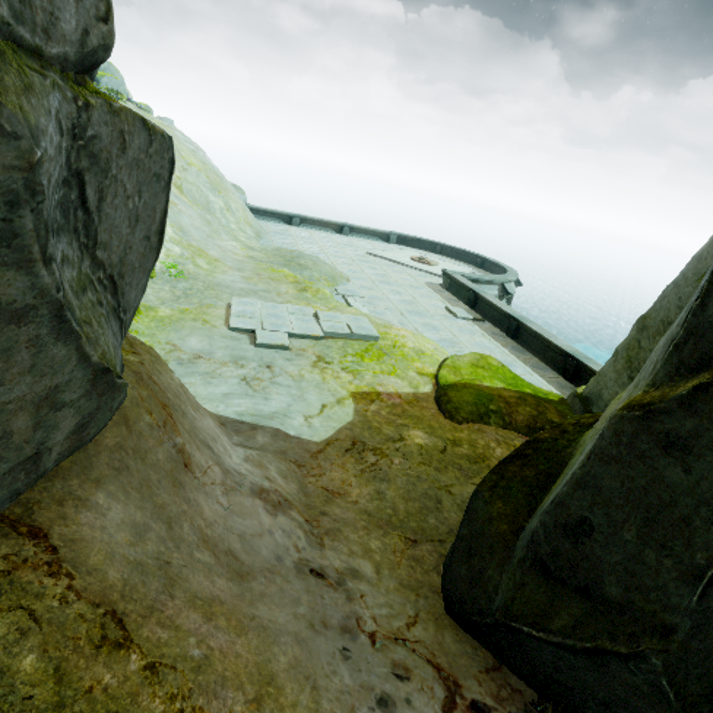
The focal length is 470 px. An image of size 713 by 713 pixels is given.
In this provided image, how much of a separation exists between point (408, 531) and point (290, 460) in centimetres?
203

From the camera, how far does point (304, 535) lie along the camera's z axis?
5.56 meters

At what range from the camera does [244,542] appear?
4655 mm

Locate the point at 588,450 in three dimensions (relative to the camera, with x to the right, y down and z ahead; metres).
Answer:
(2.17, 0.87, 4.32)

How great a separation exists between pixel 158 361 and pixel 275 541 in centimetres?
226

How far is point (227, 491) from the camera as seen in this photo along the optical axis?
4912 mm

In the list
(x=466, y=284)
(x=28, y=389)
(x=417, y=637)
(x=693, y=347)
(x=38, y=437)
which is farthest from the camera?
(x=466, y=284)

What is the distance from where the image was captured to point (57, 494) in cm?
333

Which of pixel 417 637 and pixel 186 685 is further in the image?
pixel 417 637

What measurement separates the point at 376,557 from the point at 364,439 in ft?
9.09

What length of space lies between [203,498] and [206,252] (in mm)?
14345

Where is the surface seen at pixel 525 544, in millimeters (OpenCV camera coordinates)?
(1717, 1879, 4795)

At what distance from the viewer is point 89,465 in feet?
12.0

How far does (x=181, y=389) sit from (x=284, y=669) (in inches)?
117

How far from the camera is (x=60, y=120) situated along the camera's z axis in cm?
218

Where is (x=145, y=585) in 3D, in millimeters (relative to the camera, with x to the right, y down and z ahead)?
(-1400, 1510, 3360)

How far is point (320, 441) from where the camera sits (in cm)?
813

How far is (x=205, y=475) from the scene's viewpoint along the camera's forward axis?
15.5ft

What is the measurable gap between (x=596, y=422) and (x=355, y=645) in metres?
3.77

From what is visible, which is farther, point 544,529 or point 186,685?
point 544,529

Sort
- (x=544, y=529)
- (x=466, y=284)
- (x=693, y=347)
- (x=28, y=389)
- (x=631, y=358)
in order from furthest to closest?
(x=466, y=284)
(x=631, y=358)
(x=544, y=529)
(x=693, y=347)
(x=28, y=389)

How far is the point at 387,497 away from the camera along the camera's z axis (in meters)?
7.14

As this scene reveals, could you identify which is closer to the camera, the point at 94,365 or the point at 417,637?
the point at 94,365
